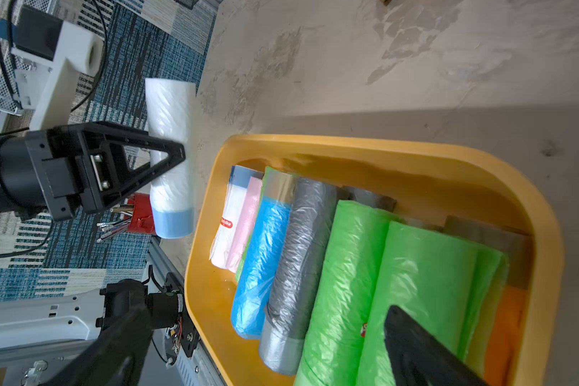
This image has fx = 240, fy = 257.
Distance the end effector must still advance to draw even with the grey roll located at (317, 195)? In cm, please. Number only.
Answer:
11.0
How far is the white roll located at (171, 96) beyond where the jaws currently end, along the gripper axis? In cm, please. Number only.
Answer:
16.0
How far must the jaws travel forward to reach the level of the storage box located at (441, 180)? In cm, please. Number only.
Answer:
10.4
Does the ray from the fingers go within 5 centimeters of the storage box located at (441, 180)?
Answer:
No
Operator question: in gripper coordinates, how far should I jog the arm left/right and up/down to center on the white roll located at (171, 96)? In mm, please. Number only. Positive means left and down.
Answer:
86, -55
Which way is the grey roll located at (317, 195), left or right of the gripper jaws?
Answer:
right
